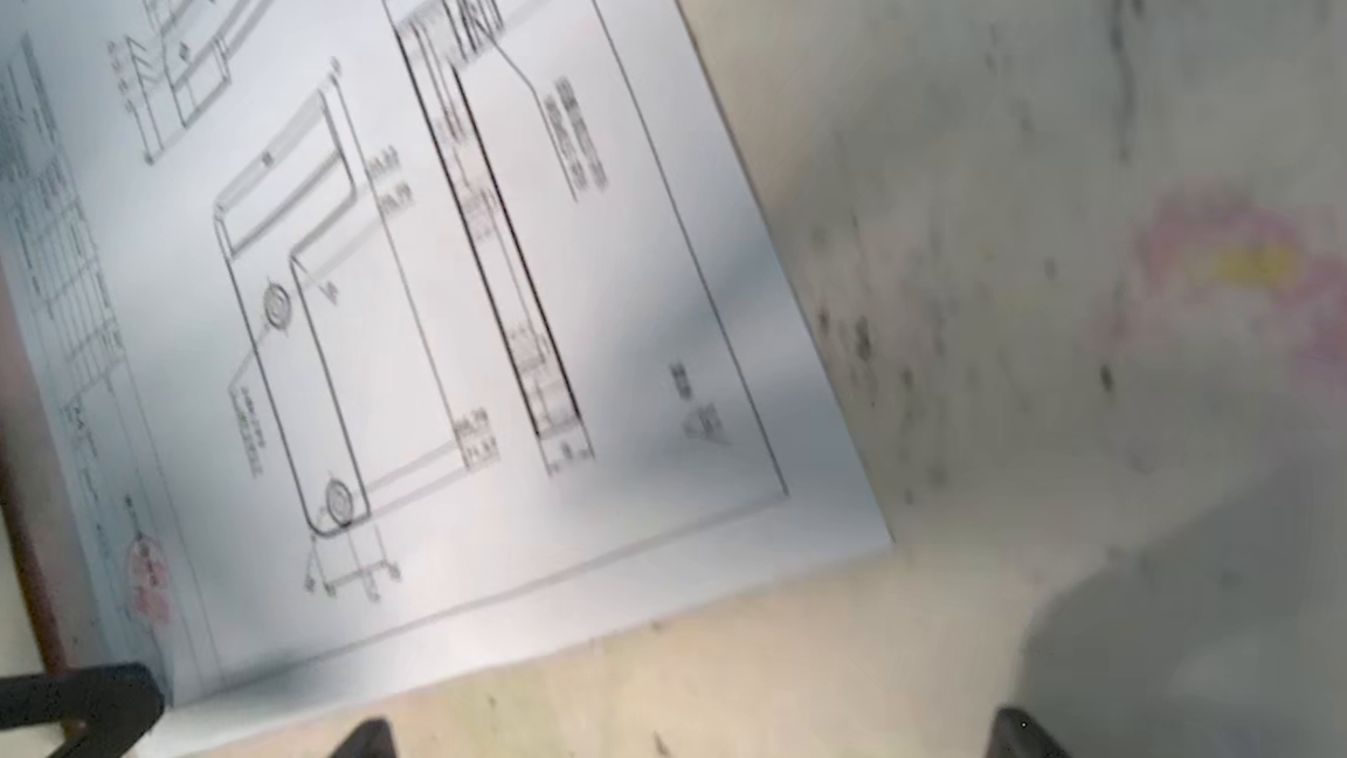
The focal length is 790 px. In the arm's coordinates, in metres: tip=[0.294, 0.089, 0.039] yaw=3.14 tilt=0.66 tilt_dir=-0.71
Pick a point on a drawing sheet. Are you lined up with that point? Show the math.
Drawing sheet: pixel (439, 395)
Going straight down, the gripper lands at: (752, 662)
Gap right in the picture ~ -0.060 m
Gap up in the picture ~ 0.032 m
Picture right, in the arm's axes = (cos(yaw), sin(yaw)) = (cos(3.14), sin(3.14)) = (-1.000, 0.002)
Picture up, in the arm's axes = (-sin(yaw), cos(yaw)) = (-0.002, -1.000)
Move = gap right * picture right + gap up * picture up = -0.060 * (-1.000, 0.002) + 0.032 * (-0.002, -1.000) = (0.060, -0.032) m
Goal = tip + move = (0.294, 0.089) + (0.060, -0.032) = (0.354, 0.057) m
Length of the move = sqrt(0.060**2 + (-0.032)**2) = 0.068 m
Lined up (within 0.02 m)? 0.068 >= 0.02, so no
